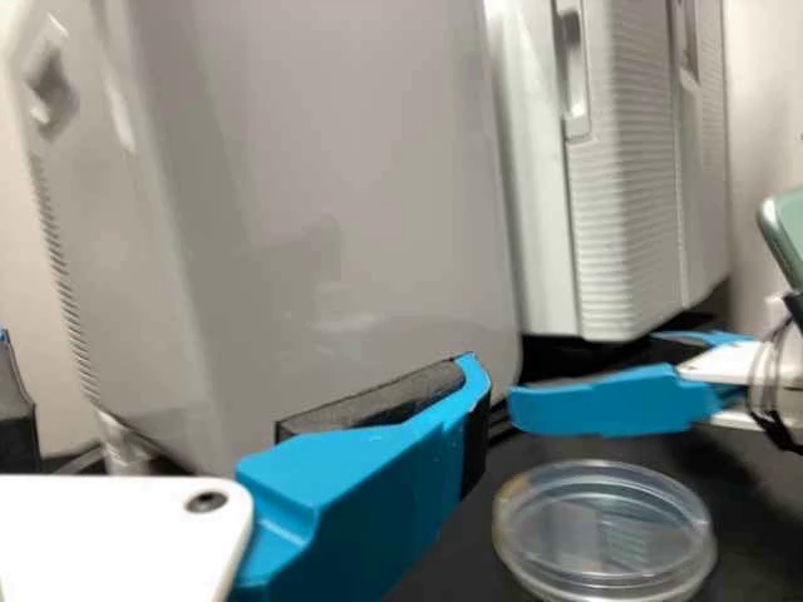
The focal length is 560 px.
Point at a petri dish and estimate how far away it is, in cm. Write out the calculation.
Pixel: (586, 529)
Endpoints: (493, 531), (712, 531)
Span in pixels = 712 - 493 = 219 px
Physical span ≈ 10.0 cm
Distance = focal length · physical span / span in pixels = 560 · 10.0 / 219 = 25.6 cm
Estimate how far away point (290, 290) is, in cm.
31.7
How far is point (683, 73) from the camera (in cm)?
53.7
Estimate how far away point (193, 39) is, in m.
0.273
